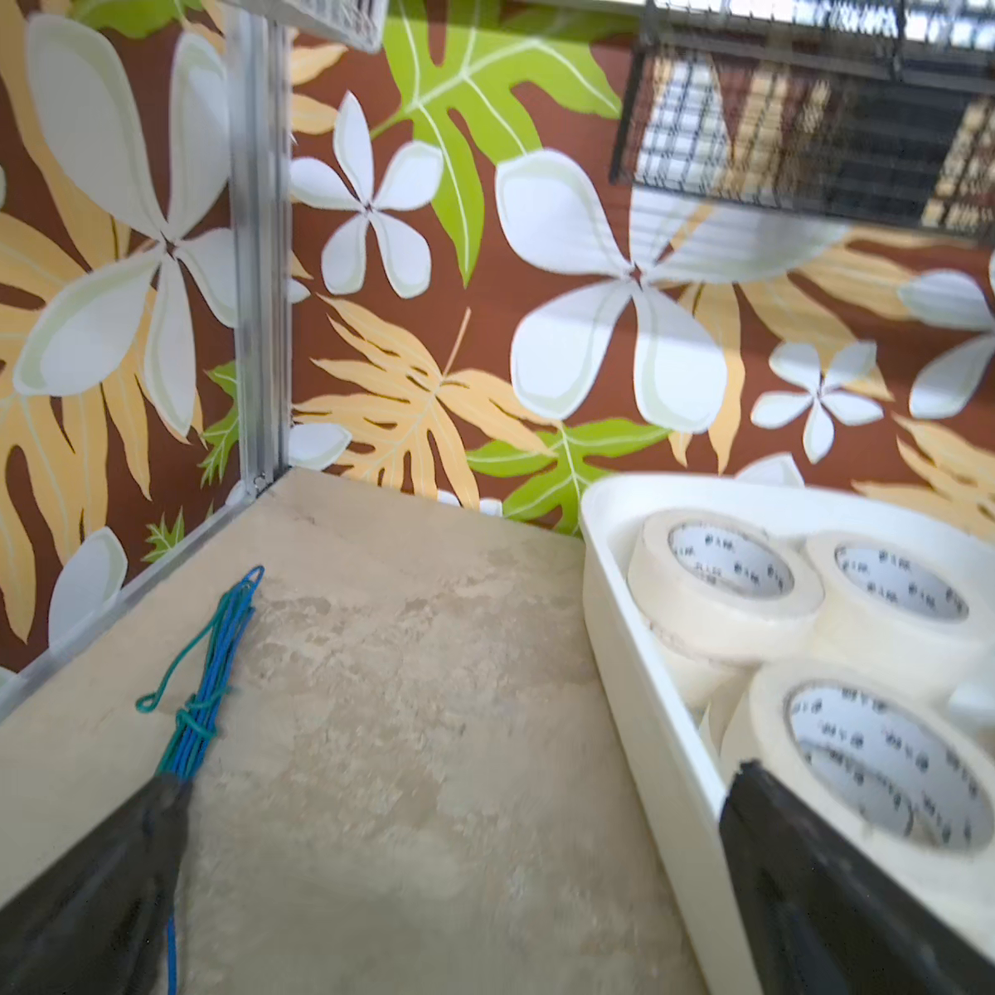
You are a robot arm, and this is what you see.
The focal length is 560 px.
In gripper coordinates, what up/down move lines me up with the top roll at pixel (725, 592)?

Shift 104 millimetres down.

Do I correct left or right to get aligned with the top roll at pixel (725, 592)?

Pretty sure it's right.

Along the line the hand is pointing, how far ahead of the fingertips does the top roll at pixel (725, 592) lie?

195 millimetres more.

